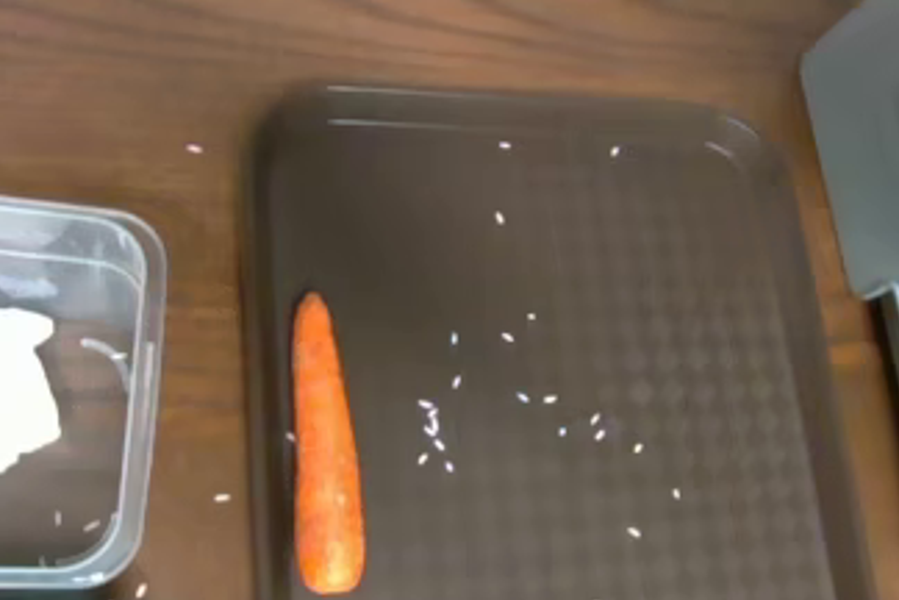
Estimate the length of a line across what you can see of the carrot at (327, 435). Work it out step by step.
Physical span ≈ 13.3 cm
Edge pixels: (324, 300), (332, 592)
Span in the image = √((332 − 324)² + (592 − 300)²) = 292 px
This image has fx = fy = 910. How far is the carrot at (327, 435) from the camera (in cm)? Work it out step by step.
Depth = focal length × physical span / span in the image = 910 × 13.3 / 292 = 41.4 cm
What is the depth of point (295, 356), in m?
0.41
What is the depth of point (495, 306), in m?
0.45
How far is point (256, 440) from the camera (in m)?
0.40
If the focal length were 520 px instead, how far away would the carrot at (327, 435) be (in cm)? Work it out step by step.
Depth = focal length × physical span / span in the image = 520 × 13.3 / 292 = 23.7 cm
